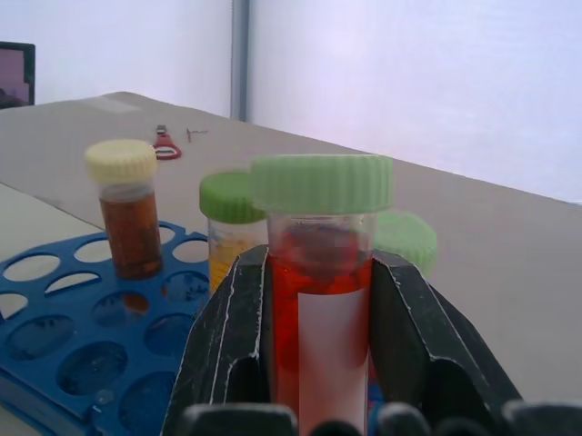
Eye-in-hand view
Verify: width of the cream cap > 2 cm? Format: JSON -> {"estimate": true}
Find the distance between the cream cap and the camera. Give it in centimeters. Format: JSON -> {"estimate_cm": 17.4}
